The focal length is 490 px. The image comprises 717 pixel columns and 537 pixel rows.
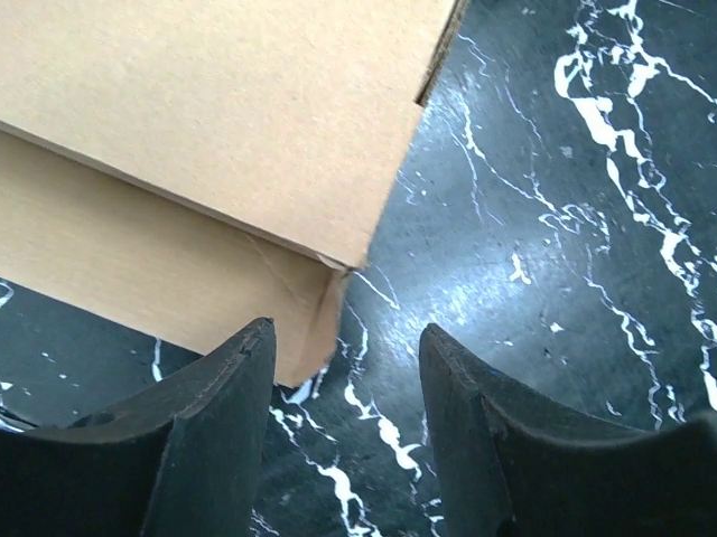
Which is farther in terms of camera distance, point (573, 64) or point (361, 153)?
point (573, 64)

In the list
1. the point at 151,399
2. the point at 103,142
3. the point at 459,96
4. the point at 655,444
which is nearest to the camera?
the point at 655,444

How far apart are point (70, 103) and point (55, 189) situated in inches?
2.39

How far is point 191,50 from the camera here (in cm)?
15.7

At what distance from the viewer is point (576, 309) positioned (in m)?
0.242

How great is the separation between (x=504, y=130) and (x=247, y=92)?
13.1 centimetres

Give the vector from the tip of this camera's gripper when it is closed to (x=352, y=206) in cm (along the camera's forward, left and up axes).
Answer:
(1.6, -0.2, 4.0)

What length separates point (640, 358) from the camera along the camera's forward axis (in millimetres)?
247

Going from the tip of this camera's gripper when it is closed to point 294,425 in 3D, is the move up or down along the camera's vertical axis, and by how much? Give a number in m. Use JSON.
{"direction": "down", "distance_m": 0.056}

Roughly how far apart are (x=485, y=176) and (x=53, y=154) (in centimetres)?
19.2

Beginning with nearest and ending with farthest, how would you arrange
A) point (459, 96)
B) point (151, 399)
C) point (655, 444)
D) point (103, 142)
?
point (655, 444)
point (151, 399)
point (103, 142)
point (459, 96)

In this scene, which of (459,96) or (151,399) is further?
(459,96)

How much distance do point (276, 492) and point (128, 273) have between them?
123 millimetres

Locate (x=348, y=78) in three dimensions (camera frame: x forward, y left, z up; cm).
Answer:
(16.3, 0.3, 6.4)

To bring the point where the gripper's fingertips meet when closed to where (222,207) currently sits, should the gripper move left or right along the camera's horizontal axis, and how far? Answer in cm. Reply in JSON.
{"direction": "left", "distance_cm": 4.1}

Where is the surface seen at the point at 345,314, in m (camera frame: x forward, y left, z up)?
(0.230, 0.006, -0.022)

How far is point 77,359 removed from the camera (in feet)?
0.712

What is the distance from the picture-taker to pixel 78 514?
4.8cm

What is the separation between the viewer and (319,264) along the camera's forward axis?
0.219 m

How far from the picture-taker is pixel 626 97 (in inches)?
9.47

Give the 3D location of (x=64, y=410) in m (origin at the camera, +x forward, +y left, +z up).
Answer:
(0.217, 0.135, -0.065)

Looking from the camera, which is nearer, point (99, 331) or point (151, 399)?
point (151, 399)

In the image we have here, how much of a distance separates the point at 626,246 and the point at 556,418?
7.94 inches

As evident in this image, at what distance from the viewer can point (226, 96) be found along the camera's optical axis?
15.9 cm

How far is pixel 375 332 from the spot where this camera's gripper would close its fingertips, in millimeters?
84

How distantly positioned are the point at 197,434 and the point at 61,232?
0.166 meters

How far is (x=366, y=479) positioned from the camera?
234 millimetres
